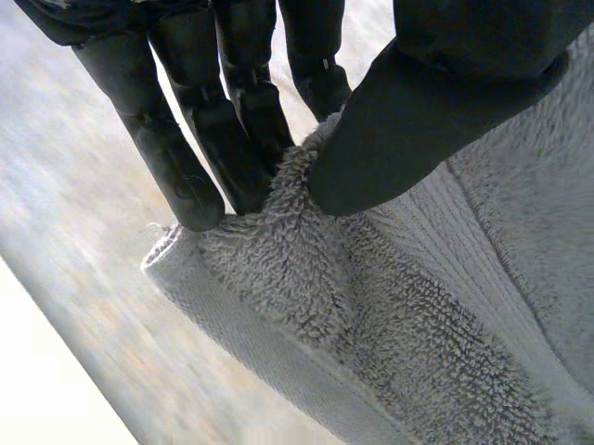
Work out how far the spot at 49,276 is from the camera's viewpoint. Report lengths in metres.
0.602 m
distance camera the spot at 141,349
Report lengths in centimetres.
56.8 cm
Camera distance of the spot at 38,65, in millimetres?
678 mm
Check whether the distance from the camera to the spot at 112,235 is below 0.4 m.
no
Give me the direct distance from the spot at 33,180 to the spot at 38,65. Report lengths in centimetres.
22.6 cm
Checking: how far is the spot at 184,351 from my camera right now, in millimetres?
561 mm
